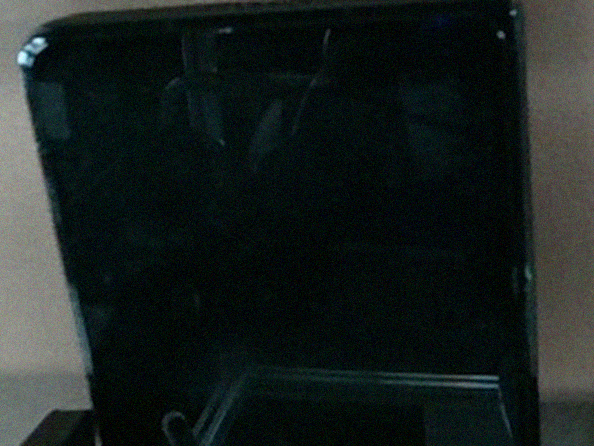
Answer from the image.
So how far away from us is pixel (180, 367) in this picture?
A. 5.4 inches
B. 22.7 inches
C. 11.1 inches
A
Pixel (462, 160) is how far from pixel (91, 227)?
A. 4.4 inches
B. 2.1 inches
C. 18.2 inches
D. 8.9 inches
B
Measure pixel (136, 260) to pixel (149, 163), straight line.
0.6 inches
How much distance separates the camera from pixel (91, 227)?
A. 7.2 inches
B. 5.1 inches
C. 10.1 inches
B
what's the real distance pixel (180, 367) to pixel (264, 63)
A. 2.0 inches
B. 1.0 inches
A
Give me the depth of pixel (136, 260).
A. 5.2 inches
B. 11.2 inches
A
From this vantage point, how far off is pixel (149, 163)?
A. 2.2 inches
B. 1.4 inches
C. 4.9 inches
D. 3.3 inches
C
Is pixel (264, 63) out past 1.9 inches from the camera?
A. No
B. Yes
B
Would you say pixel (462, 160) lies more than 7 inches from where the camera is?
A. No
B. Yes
A
